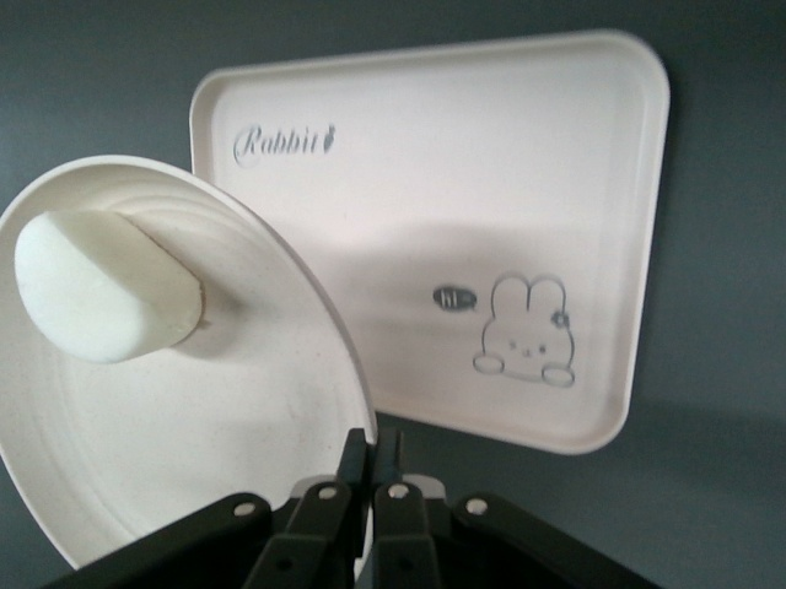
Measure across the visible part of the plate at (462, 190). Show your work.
Physical span: about 22.6 cm
Opposite edges: (391, 412), (437, 48)
Span in pixels = sqrt((437 - 391)^2 + (412 - 48)^2) = 367 px
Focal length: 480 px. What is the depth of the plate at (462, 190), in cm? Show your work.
Depth = focal length * physical span / span in pixels = 480 * 22.6 / 367 = 29.6 cm
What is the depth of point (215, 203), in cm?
16.0
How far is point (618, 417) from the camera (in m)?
0.259
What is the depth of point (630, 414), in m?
0.263
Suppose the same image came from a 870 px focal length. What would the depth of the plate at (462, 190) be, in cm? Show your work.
Depth = focal length * physical span / span in pixels = 870 * 22.6 / 367 = 53.6 cm
